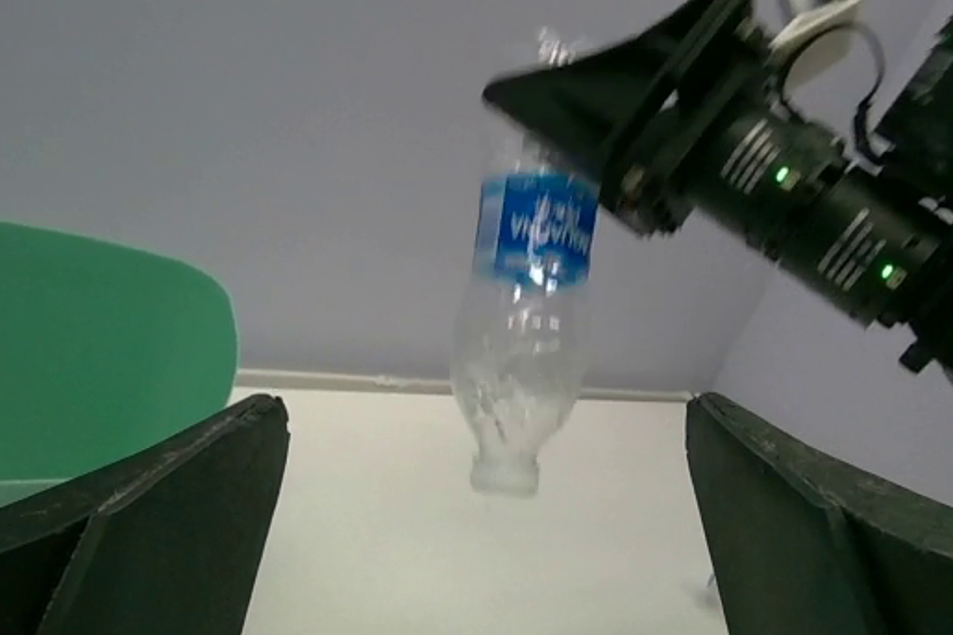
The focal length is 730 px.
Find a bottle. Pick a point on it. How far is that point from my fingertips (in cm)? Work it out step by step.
Where the fingertips would meet: at (485, 404), depth ≈ 14.9 cm
Bottle: at (519, 350), depth ≈ 31.9 cm
Ahead = object depth - fingertip depth = 31.9 - 14.9 = 17.0 cm
Right of the fingertips ≈ 0.8 cm
Down from the fingertips ≈ -0.5 cm
Distance = √(ahead² + right² + down²) = √(17.0² + 0.8² + (-0.5)²) = 17.0 cm
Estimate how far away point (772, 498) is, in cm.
10.1
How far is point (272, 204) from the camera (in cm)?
72.8
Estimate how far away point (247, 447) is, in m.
0.13
